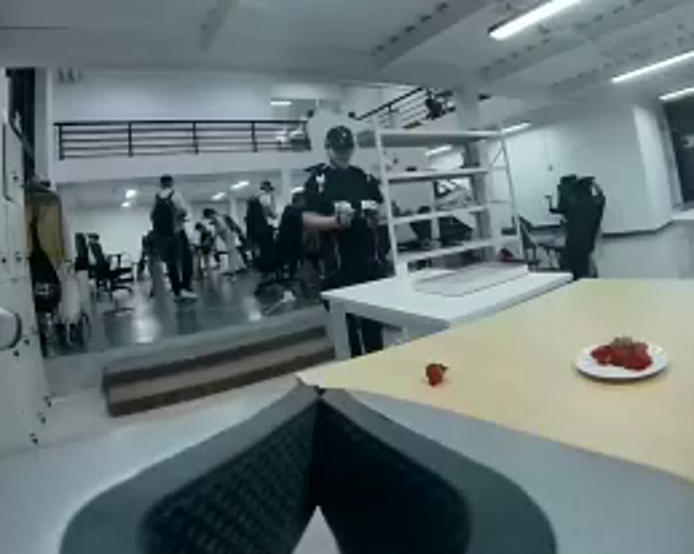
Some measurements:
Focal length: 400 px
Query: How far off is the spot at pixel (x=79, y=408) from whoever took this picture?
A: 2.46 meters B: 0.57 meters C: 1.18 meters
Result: A: 2.46 meters
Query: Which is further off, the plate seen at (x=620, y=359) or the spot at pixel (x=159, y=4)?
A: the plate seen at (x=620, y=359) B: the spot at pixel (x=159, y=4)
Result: B: the spot at pixel (x=159, y=4)
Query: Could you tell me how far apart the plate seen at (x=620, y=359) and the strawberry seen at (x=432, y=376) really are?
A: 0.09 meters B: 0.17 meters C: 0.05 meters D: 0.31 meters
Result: D: 0.31 meters
